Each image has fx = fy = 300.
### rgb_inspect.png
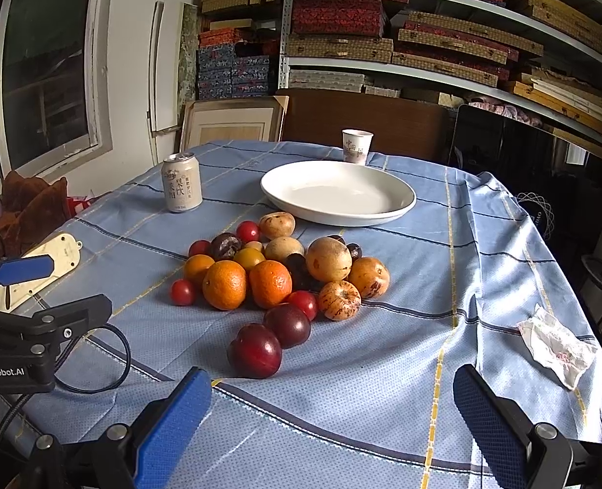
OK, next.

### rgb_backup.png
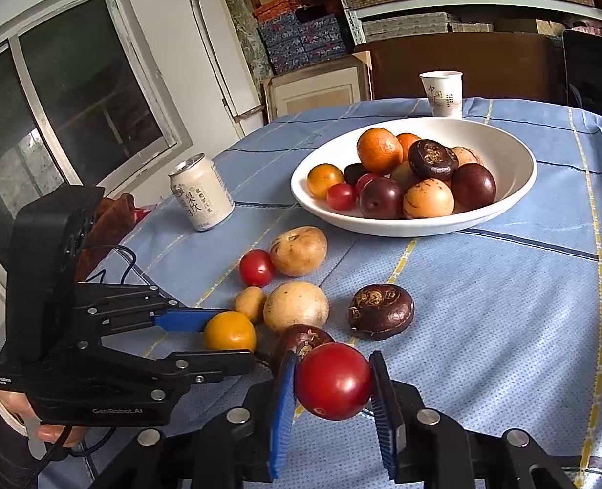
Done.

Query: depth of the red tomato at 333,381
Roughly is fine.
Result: Looks like 99 mm.
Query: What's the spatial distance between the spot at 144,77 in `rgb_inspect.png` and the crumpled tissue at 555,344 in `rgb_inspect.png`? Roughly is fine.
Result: Straight line: 1901 mm.
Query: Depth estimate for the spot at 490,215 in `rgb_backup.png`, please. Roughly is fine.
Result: Its depth is about 193 mm.
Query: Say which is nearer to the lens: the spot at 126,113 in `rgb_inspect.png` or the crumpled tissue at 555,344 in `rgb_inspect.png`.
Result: The crumpled tissue at 555,344 in `rgb_inspect.png` sits closer.
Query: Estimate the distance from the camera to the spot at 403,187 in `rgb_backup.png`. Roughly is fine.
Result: I'd estimate 242 mm.
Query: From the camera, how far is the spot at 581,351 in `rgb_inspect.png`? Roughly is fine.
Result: The spot at 581,351 in `rgb_inspect.png` sits about 202 mm away.
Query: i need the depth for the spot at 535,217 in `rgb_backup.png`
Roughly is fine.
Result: I'd say 206 mm.
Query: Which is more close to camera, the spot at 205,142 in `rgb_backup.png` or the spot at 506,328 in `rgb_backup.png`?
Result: The spot at 506,328 in `rgb_backup.png` is the nearer one.
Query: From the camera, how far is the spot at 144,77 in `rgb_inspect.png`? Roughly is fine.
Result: Roughly 1318 mm from the viewpoint.
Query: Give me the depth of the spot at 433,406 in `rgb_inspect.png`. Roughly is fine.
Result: About 188 mm from the camera.
